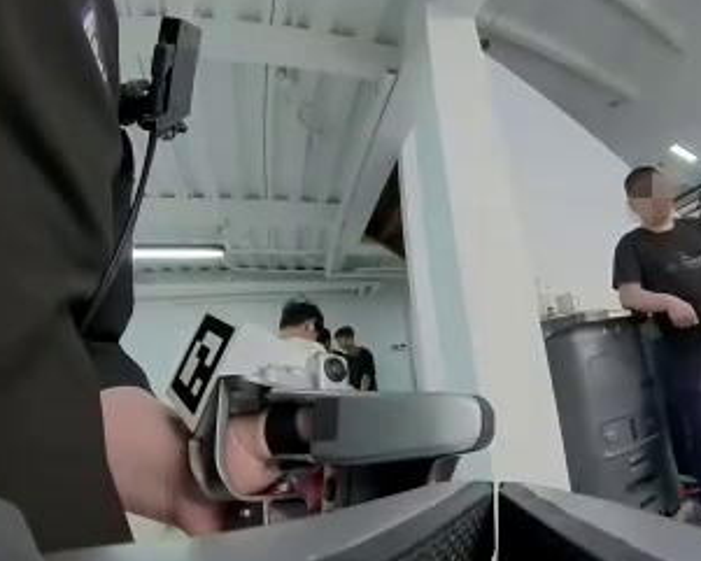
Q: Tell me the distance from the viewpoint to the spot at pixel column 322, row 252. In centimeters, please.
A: Somewhere near 433.1 cm.
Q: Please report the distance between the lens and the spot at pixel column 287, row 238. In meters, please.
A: 3.988 m from the camera.
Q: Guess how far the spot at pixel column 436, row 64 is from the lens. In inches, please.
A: Roughly 46.6 in from the viewpoint.
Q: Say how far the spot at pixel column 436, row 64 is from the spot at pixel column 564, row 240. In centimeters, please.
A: roughly 176.3 cm
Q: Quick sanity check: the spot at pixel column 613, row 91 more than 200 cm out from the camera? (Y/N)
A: Y
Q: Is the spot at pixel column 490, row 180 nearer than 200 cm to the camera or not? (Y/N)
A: Y
